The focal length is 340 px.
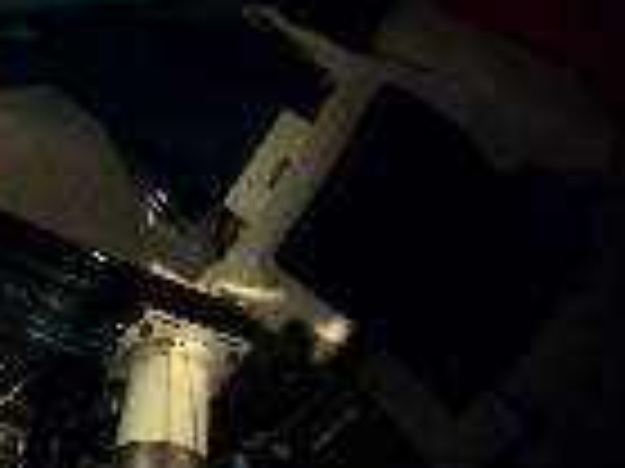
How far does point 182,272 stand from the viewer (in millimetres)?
275

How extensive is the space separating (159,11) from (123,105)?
0.059 meters

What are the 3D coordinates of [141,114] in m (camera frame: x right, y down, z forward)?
(-0.095, -0.070, 0.172)

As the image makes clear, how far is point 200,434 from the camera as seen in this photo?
0.310 meters

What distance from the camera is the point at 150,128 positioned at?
17.5 centimetres

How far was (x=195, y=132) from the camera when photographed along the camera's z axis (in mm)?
181

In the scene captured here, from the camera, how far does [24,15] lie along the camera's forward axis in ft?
0.389

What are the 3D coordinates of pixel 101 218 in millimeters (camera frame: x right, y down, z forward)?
(-163, -10, 232)

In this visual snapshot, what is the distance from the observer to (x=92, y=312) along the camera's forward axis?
0.326 metres

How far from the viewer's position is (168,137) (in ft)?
0.586

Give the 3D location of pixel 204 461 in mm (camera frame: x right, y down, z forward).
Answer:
(-87, 229, 297)

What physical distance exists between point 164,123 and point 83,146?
84mm

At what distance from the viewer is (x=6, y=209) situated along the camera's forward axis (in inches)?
8.02

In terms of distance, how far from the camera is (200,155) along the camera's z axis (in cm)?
18.6

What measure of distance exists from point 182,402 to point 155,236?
18.8 cm
